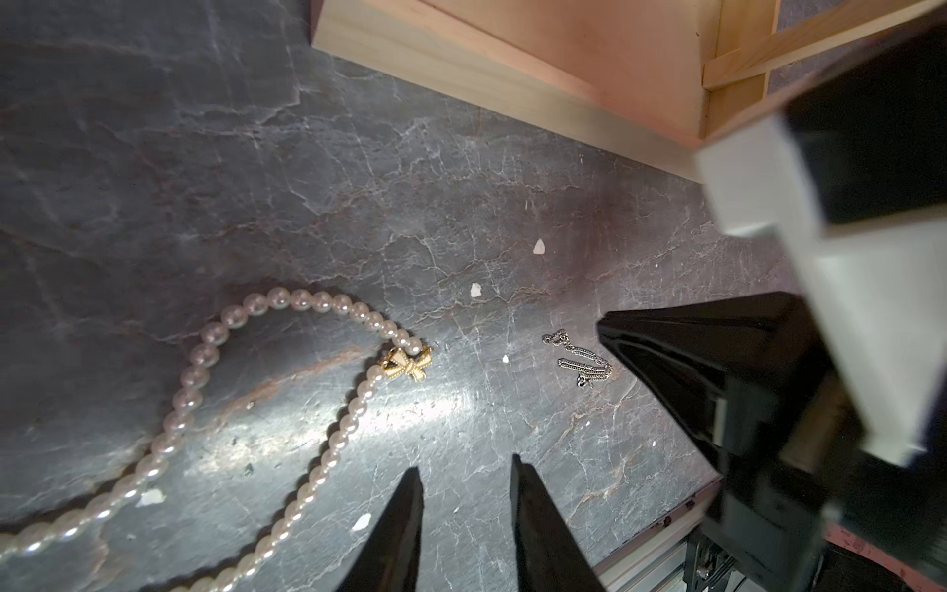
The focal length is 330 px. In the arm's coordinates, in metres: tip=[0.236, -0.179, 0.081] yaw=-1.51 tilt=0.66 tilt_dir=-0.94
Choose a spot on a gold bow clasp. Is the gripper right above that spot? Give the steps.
Gold bow clasp: at (399, 364)
Spot straight below the gripper: (387, 393)
Gap right in the image ≈ 0.004 m
Gap up in the image ≈ 0.014 m
Image right, in the arm's axes = (cos(yaw), sin(yaw)) = (cos(-1.51), sin(-1.51)) = (0.061, -0.998)
Image up, in the arm's axes = (-sin(yaw), cos(yaw)) = (0.998, 0.061)
Move = gap right × image right + gap up × image up = 0.004 × (0.061, -0.998) + 0.014 × (0.998, 0.061) = (0.014, -0.003) m
Target = tip + move = (0.236, -0.179) + (0.014, -0.003) = (0.250, -0.182) m
Distance to move = √(0.014² + (-0.003)²) = 0.014 m
Lined up (within 0.02 m)? 0.014 < 0.02, so yes
